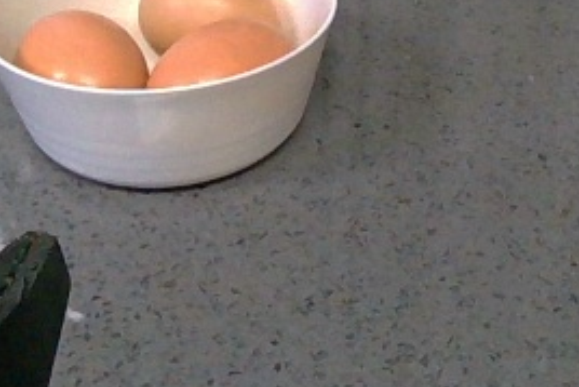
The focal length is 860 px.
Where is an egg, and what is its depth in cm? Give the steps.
Location: (76, 46)
Endpoints: (25, 38), (142, 58)
Apparent size = sqrt((142 - 25)**2 + (58 - 38)**2) = 119 px
Real size ~ 3.8 cm
Depth = focal length * real size / apparent size = 860 * 3.8 / 119 = 27.5 cm
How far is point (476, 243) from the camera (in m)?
0.259
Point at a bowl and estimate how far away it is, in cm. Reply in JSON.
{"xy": [195, 132], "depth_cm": 25.4}
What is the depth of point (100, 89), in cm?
23.9
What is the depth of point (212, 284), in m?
0.242
